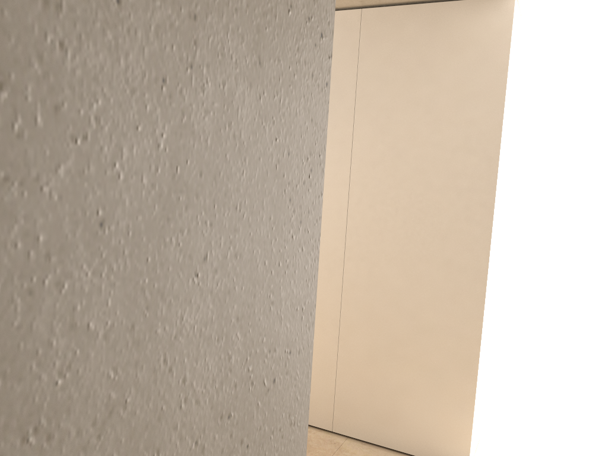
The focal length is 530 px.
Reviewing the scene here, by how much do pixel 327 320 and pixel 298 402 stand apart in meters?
2.68

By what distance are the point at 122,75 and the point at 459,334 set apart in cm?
278

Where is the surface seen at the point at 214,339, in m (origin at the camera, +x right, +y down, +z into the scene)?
(-0.06, 0.08, 0.36)

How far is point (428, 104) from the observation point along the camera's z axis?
2798 mm

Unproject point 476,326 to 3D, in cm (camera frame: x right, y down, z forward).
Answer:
(91, 52, 277)

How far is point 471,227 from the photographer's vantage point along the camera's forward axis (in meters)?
2.75

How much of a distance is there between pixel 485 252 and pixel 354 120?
102 cm

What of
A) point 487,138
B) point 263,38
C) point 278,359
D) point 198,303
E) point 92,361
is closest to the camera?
point 92,361

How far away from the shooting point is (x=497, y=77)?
2640 millimetres

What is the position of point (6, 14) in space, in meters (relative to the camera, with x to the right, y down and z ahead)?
(-0.12, -0.08, 0.21)

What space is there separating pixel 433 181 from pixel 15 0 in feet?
8.96

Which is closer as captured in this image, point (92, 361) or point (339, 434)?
point (92, 361)

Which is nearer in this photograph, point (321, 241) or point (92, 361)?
point (92, 361)

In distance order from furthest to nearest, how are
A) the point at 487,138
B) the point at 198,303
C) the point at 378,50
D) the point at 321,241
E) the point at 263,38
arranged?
the point at 321,241 > the point at 378,50 > the point at 487,138 > the point at 263,38 > the point at 198,303

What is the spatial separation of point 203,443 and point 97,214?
7.5 inches

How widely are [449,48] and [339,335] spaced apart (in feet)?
5.60

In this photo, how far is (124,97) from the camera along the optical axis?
0.88 ft

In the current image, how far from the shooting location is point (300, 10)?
425 millimetres

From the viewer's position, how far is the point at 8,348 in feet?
0.74

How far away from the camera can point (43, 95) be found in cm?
23

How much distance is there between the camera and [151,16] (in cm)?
28

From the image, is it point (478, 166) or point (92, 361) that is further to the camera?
point (478, 166)

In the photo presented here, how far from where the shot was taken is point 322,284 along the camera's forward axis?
10.3 ft
